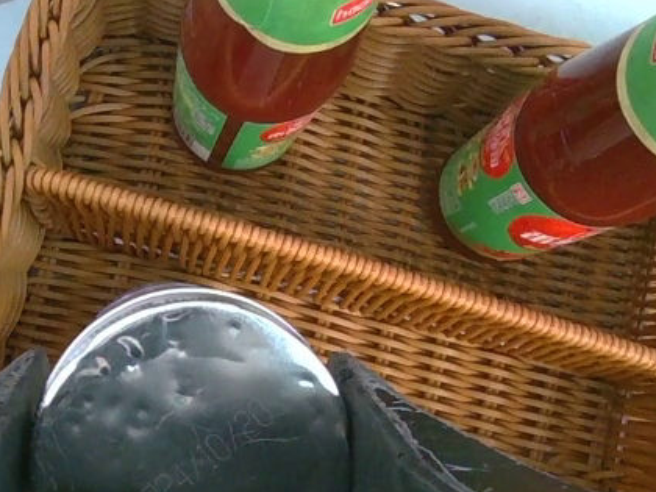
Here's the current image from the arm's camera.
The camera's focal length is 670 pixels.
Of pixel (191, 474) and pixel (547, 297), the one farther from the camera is pixel (547, 297).
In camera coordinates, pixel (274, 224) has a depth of 28.8 cm.
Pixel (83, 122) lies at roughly 27.3 cm from the camera.
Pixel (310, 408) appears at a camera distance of 11.5 cm.
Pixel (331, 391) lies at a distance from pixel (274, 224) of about 17.5 cm.
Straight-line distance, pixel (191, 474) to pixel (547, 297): 23.5 cm.
